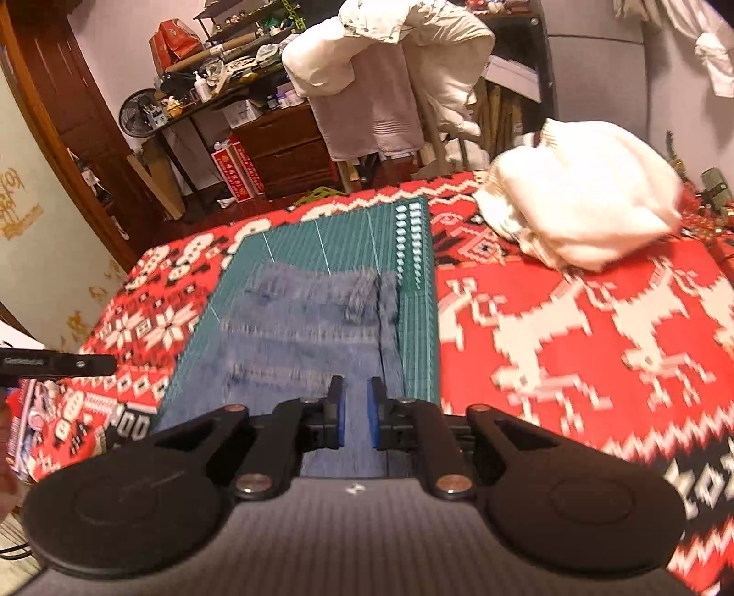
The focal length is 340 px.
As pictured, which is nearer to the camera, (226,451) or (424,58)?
(226,451)

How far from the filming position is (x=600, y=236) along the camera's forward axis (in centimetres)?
24.3

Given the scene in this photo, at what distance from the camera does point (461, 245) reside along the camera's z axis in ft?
1.183

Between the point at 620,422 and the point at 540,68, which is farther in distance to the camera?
the point at 540,68

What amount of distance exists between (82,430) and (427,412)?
19.54 inches

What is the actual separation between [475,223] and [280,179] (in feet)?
5.487

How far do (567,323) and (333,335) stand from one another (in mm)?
208

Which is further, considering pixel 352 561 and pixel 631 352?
pixel 631 352

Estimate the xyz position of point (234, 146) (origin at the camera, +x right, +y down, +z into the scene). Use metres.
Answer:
(-0.708, -0.918, 1.788)

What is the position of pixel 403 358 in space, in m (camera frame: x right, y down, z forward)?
(0.042, 0.048, 0.283)

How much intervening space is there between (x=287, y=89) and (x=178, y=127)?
3.384ft

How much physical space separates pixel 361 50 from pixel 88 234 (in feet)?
5.229

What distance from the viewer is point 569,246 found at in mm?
262

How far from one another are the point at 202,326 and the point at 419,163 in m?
1.476

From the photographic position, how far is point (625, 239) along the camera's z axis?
236 mm

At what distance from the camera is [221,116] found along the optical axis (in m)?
1.904

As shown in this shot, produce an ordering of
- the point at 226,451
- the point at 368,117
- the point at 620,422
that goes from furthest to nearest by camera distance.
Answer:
1. the point at 368,117
2. the point at 620,422
3. the point at 226,451

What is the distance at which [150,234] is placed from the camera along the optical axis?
2.206m

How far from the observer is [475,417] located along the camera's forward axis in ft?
0.270

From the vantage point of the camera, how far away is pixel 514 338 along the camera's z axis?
0.849ft

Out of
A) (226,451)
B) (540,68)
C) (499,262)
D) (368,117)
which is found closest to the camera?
(226,451)

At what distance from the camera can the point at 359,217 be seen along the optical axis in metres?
0.467

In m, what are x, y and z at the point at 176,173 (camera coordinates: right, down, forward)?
(-1.366, -0.985, 2.243)
